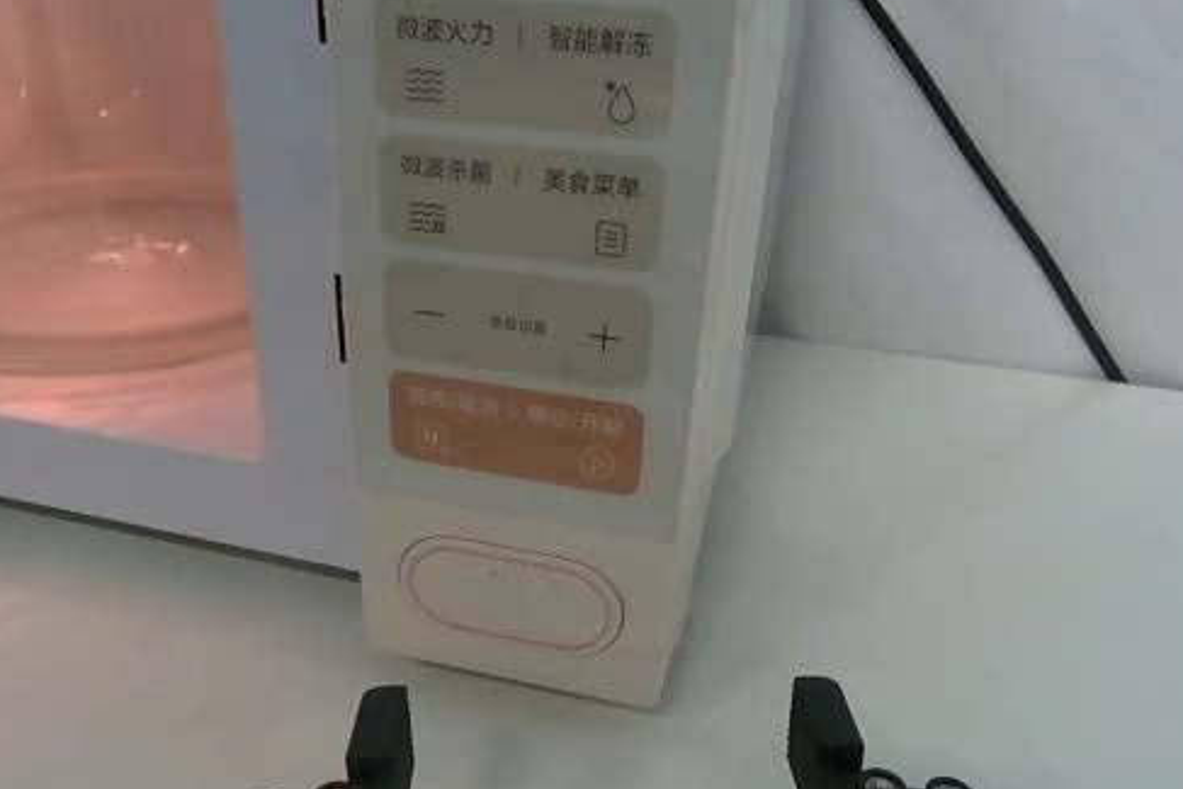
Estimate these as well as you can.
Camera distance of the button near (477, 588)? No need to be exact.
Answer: Roughly 24 cm from the viewpoint.
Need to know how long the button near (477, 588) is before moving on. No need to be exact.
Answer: About 6 cm.
